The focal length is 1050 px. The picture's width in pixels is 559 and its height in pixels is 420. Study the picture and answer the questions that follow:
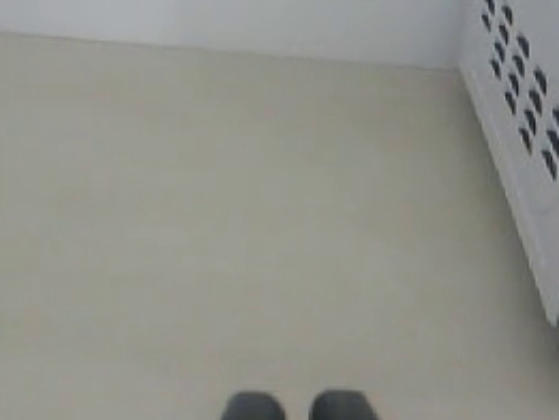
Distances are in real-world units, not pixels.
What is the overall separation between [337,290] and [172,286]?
0.071 meters

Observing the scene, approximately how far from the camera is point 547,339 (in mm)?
437

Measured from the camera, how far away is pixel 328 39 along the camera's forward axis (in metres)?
0.656

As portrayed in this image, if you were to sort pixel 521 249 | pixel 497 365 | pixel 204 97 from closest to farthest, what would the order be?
pixel 497 365 < pixel 521 249 < pixel 204 97

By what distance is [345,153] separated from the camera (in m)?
0.569

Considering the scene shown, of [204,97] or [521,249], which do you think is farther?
[204,97]

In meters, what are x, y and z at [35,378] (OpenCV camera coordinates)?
(-0.091, 0.063, 0.398)

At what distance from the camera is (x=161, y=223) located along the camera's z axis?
19.55 inches

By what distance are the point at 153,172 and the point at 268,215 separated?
6.9cm

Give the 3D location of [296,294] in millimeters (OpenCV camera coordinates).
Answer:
(7, 37, 455)

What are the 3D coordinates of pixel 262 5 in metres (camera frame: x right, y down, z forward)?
(-0.010, -0.124, 0.642)

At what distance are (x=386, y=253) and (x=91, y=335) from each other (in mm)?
143

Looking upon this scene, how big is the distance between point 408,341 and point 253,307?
66mm

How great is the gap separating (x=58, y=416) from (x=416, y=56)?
369 millimetres

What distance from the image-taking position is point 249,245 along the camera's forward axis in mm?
485

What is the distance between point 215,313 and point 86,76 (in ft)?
0.792

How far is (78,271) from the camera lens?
1.505 ft

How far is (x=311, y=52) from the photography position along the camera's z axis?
0.661m

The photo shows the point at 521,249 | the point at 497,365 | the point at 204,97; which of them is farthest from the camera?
the point at 204,97

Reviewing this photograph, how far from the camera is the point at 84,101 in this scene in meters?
0.600

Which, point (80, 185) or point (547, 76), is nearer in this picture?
point (547, 76)

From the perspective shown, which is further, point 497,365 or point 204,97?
point 204,97

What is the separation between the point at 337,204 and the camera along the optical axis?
1.713ft
